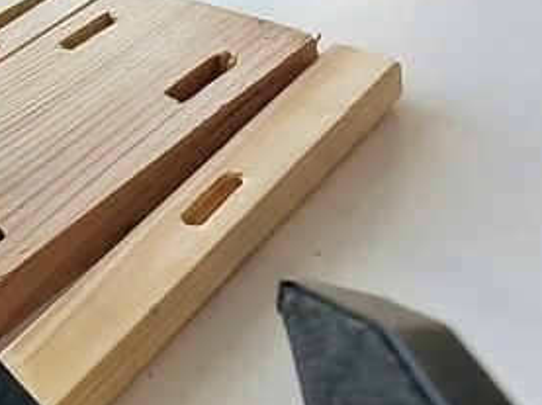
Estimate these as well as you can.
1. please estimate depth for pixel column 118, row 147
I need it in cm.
22.8 centimeters
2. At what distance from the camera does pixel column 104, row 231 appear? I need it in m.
0.210 meters
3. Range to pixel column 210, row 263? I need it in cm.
19.3 centimeters
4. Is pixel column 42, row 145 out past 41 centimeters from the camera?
no
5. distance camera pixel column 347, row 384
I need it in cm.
8.1 centimeters
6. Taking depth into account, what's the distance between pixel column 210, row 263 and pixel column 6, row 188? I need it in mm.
90 millimeters
